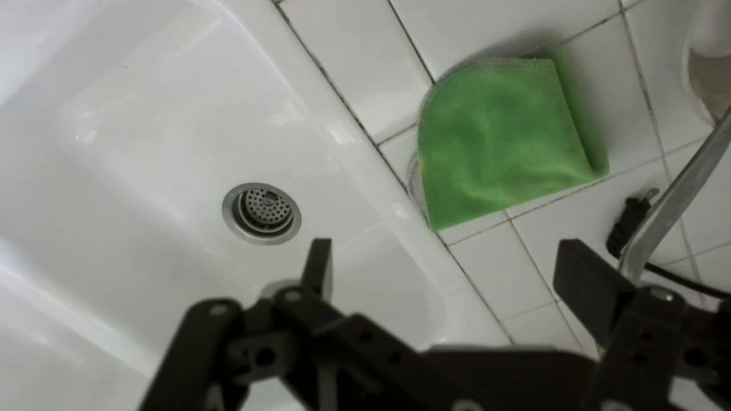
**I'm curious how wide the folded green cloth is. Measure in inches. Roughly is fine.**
4 inches

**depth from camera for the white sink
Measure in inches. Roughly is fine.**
21 inches

